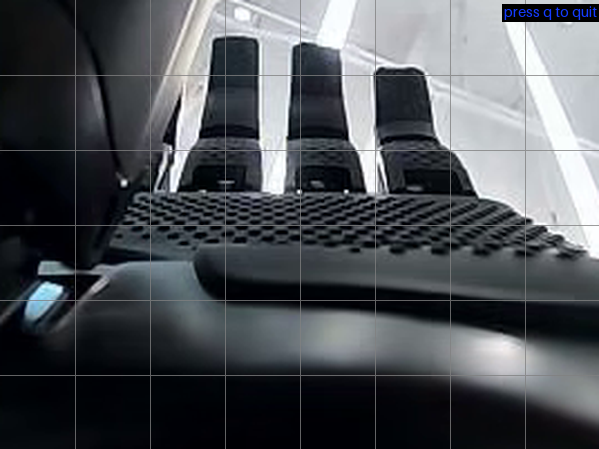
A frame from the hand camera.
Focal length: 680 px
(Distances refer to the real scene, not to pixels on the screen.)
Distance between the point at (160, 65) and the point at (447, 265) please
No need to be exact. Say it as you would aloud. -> Three centimetres.
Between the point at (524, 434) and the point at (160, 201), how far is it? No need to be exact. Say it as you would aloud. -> Five centimetres.
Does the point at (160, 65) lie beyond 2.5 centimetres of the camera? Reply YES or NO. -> YES.
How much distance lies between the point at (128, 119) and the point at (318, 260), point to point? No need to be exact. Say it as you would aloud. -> Two centimetres.
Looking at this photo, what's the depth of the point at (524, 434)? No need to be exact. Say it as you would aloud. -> Five centimetres.
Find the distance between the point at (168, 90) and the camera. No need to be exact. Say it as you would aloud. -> Six centimetres.
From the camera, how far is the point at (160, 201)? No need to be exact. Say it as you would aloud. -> Nine centimetres.
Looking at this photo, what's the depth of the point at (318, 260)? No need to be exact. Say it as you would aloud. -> Six centimetres.
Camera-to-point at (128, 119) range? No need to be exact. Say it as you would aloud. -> Six centimetres.
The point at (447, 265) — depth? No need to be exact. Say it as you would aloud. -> Six centimetres.
